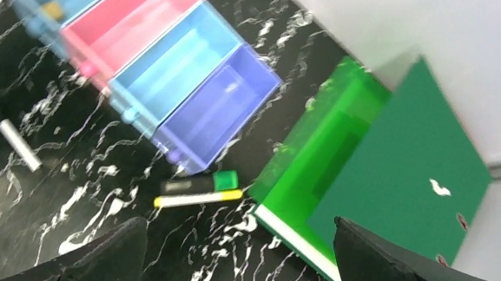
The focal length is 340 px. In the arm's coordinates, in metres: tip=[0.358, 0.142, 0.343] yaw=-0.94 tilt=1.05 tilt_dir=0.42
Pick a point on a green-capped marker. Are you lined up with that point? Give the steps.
Green-capped marker: pixel (199, 182)
Where the gripper would land if lowered vertically: (156, 228)
Offset right in the image ≈ 0.055 m
Offset up in the image ≈ 0.064 m
Image right, in the arm's axes = (cos(yaw), sin(yaw)) = (cos(-0.94), sin(-0.94)) = (0.590, -0.808)
Image up, in the arm's axes = (-sin(yaw), cos(yaw)) = (0.808, 0.590)
Move = offset right · image right + offset up · image up = 0.055 · (0.590, -0.808) + 0.064 · (0.808, 0.590) = (0.084, -0.007) m
New position = tip + move = (0.358, 0.142) + (0.084, -0.007) = (0.442, 0.135) m
Length of the move = √(0.084² + (-0.007)²) = 0.084 m
Lined up (within 0.02 m)? 0.084 ≥ 0.02, so no
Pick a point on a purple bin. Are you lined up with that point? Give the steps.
Purple bin: pixel (220, 103)
Where the gripper would land if lowered vertically: (156, 228)
Offset right in the image ≈ 0.088 m
Offset up in the image ≈ 0.185 m
Image right, in the arm's axes = (cos(yaw), sin(yaw)) = (cos(-0.94), sin(-0.94)) = (0.590, -0.808)
Image up, in the arm's axes = (-sin(yaw), cos(yaw)) = (0.808, 0.590)
Move = offset right · image right + offset up · image up = 0.088 · (0.590, -0.808) + 0.185 · (0.808, 0.590) = (0.201, 0.038) m
New position = tip + move = (0.358, 0.142) + (0.201, 0.038) = (0.559, 0.180) m
Length of the move = √(0.201² + 0.038²) = 0.205 m
Lined up (within 0.02 m)? 0.205 ≥ 0.02, so no
